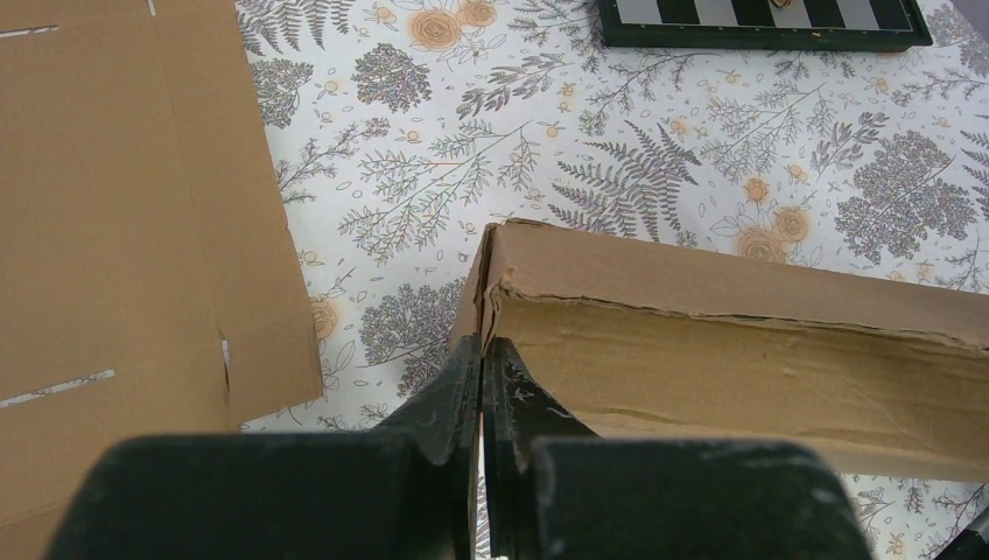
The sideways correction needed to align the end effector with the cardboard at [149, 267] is 217 millimeters left.
